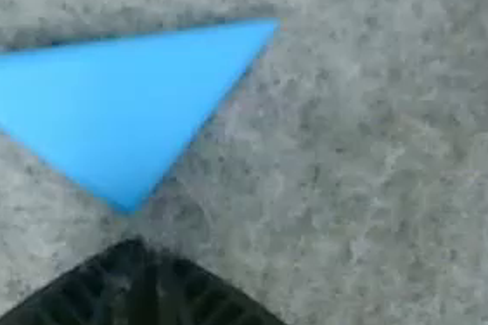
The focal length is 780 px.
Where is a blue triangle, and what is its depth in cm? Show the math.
Pixel: (108, 111)
Endpoints: (101, 42), (123, 212)
Size in pixels = √((123 − 101)² + (212 − 42)²) = 171 px
Actual size ≈ 2.4 cm
Depth = focal length × actual size ÷ size in pixels = 780 × 2.4 ÷ 171 = 10.9 cm
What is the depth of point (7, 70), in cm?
10.4
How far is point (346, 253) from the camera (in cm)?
12.3
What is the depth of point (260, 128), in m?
0.118
